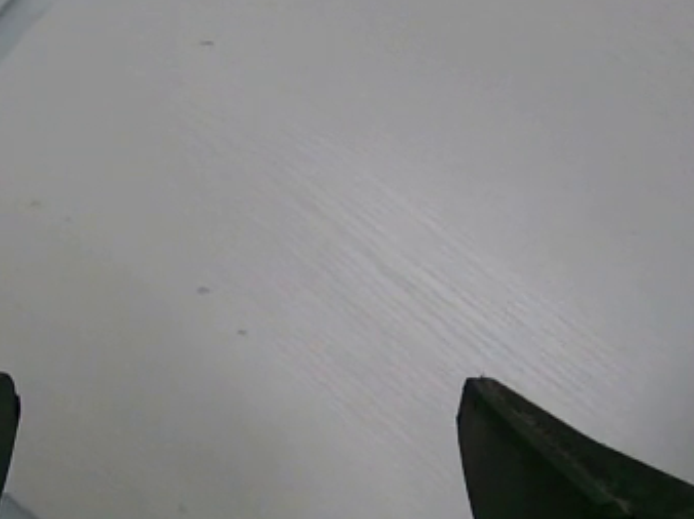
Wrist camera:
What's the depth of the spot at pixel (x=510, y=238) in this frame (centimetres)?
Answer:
41.0 centimetres
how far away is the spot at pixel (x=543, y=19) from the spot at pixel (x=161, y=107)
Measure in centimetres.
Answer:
20.1 centimetres
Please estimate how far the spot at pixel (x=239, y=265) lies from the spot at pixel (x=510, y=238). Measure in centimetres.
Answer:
13.5 centimetres
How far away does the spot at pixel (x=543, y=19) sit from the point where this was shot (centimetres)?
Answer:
43.2 centimetres
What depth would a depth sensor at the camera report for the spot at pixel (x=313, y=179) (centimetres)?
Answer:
40.2 centimetres
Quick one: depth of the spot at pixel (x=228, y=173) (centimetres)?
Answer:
39.7 centimetres
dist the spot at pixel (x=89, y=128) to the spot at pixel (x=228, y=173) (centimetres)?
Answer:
7.3 centimetres
